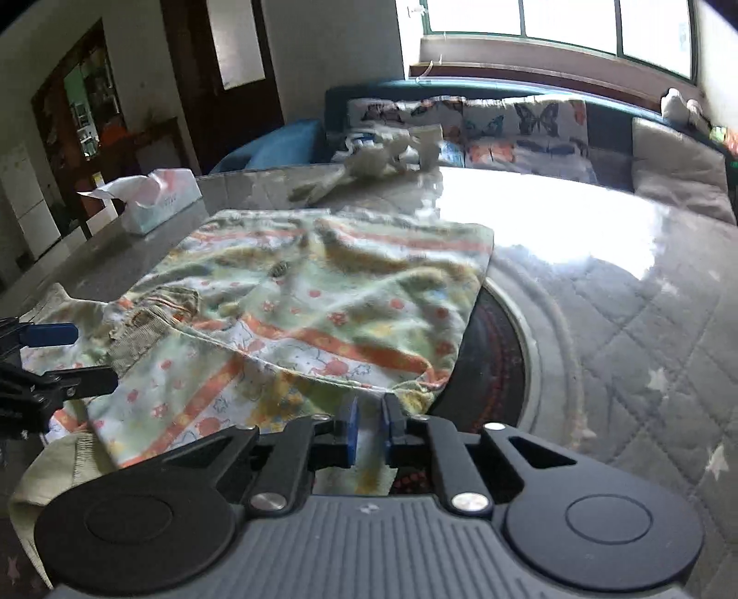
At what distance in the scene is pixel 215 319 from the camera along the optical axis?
9.97 inches

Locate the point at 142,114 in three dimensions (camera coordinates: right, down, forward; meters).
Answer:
(-1.917, -1.723, 2.027)

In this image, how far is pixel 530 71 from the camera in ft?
4.61

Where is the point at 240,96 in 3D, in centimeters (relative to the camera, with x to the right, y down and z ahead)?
(-94.6, -163.6, 199.4)

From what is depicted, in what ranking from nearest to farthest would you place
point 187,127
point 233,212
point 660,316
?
point 660,316 < point 233,212 < point 187,127

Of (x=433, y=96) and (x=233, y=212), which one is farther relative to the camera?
(x=433, y=96)

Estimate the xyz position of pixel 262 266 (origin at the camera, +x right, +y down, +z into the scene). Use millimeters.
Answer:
(-97, -48, 298)

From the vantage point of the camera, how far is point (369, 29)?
1.33 metres

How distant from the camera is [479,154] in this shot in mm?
1288

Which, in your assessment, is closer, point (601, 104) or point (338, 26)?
point (601, 104)

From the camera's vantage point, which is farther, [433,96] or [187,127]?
[187,127]

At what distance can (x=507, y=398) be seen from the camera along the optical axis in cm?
17.9

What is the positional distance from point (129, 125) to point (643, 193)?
145.91 inches

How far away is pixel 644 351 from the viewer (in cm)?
17.9

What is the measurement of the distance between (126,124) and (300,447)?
3.47 meters

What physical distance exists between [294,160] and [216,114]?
1.40 metres

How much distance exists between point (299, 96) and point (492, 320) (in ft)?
6.74

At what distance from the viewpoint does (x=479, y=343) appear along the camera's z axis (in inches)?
8.34

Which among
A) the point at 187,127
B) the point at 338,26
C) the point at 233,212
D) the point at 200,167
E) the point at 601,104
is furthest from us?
the point at 200,167

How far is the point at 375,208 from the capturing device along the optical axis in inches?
14.32

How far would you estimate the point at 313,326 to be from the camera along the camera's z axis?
0.741 ft

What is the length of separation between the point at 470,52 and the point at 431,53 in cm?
26.1

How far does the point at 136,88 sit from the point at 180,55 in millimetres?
570
